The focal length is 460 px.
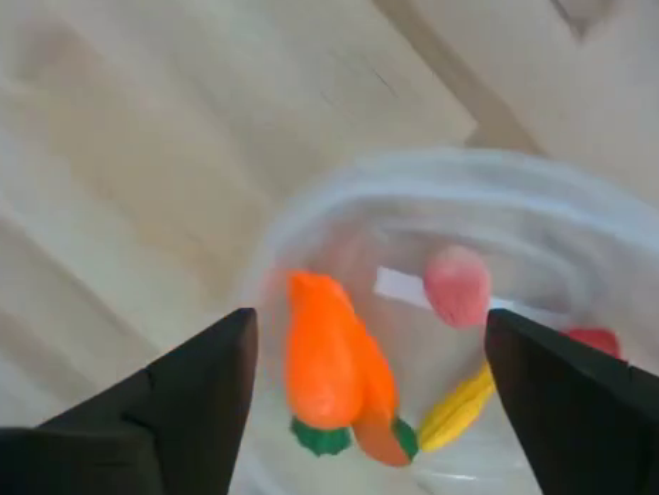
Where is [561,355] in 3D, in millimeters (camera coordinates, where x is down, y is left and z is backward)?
(19, -40, -78)

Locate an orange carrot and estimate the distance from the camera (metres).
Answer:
(332, 362), 0.163 metres

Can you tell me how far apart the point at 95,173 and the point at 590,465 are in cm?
20.5

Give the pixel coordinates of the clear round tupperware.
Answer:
(315,223)

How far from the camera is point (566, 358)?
7.6 cm

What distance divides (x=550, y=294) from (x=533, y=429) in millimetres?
124

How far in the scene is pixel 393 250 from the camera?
0.196m

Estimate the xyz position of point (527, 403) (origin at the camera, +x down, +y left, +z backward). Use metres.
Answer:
(0.030, -0.038, -0.088)

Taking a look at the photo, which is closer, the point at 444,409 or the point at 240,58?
the point at 240,58

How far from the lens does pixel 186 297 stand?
0.218m

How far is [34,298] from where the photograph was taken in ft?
0.754

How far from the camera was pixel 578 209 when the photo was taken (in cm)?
18.1

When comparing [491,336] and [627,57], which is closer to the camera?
[491,336]

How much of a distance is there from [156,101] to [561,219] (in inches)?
6.71

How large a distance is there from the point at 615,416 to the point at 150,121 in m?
0.187

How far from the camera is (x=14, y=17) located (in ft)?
0.601

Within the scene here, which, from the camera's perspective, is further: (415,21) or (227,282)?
(227,282)

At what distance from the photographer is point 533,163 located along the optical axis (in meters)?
0.177

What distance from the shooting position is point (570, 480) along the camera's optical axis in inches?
2.96
